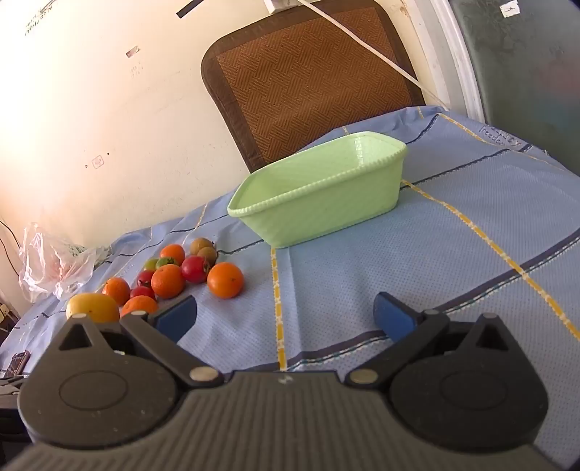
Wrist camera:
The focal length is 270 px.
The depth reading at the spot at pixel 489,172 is 0.213 metres.
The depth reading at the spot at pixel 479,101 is 0.342 metres.
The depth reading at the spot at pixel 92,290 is 0.374 metres.
